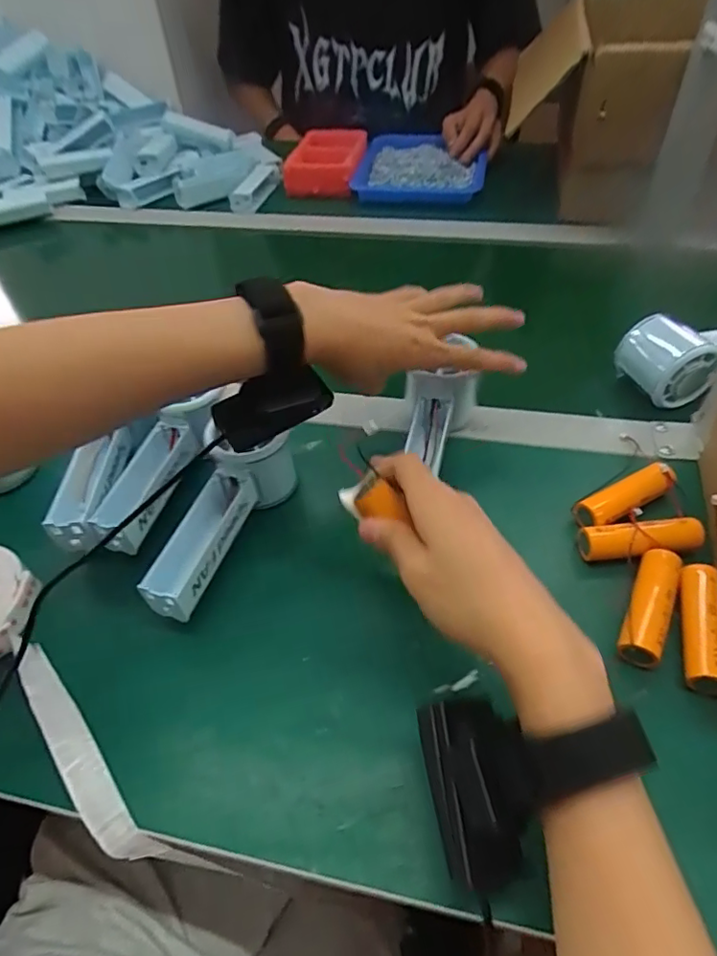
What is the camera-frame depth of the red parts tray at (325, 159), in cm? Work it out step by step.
Edge pixels: (283, 162), (360, 162)
Real size across the view ≈ 11.3 cm
Size in the image = 360 − 283 = 77 px
Focal length ≈ 550 px
Distance from the camera = focal length × real size ÷ size in the image = 550 × 11.3 ÷ 77 = 80.7 cm
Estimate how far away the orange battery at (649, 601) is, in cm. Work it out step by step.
Edge pixels: (666, 550), (635, 665)
Real size across the view ≈ 7.1 cm
Size in the image = √((666 − 635)² + (665 − 550)²) = 119 px
Distance from the camera = focal length × real size ÷ size in the image = 550 × 7.1 ÷ 119 = 32.8 cm
